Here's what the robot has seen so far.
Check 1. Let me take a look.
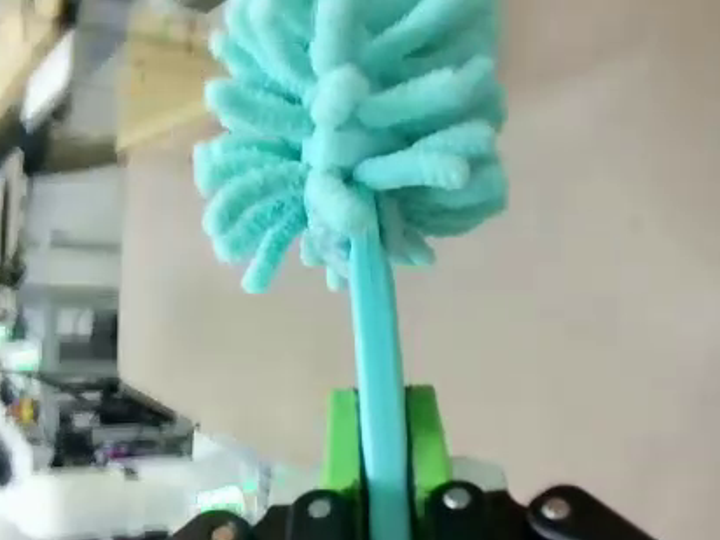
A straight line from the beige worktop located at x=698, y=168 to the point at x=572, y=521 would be 354 mm long.
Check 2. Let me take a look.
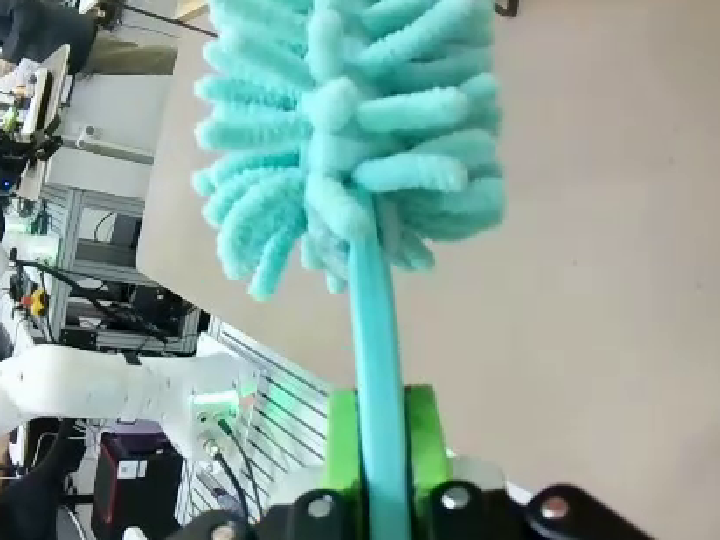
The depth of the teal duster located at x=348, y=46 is 136 mm.
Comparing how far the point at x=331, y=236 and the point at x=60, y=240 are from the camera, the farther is the point at x=60, y=240.
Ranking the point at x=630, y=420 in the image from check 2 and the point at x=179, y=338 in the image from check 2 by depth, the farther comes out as the point at x=179, y=338 in the image from check 2.
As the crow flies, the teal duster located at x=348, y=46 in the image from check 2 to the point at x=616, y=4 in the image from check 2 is 404 mm.
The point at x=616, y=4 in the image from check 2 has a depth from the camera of 446 mm.
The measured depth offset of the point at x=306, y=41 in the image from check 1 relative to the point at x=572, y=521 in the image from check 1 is 44 mm.
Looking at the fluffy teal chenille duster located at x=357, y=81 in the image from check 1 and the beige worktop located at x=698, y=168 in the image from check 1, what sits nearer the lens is the fluffy teal chenille duster.
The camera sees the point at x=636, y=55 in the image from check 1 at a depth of 412 mm.
